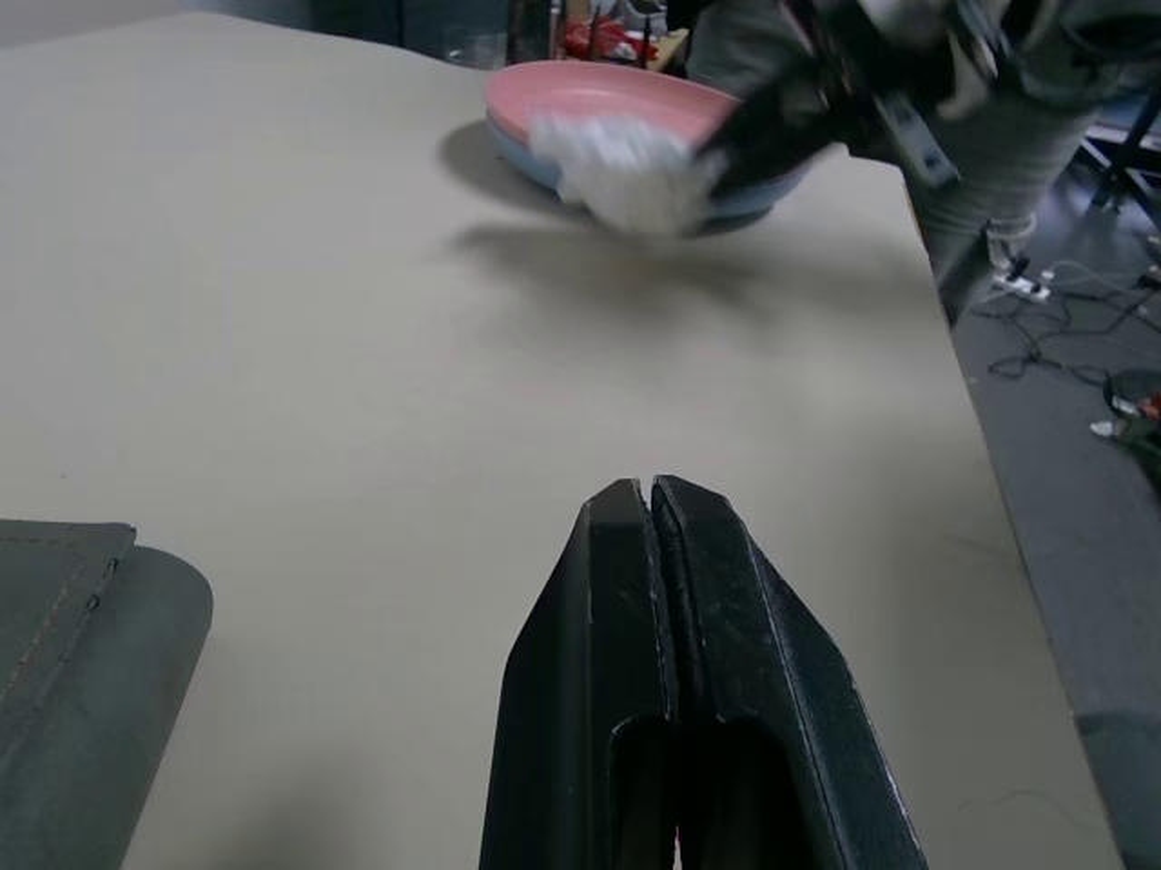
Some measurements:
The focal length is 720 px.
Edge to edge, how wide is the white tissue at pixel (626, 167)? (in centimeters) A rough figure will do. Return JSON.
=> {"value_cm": 5}
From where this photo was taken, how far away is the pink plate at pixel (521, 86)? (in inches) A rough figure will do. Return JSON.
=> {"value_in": 17}
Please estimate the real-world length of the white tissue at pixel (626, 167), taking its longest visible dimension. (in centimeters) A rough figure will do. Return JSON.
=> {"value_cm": 9}
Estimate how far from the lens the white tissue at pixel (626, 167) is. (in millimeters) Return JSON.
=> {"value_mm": 304}
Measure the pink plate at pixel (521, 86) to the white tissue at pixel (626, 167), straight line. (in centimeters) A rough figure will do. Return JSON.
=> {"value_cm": 18}
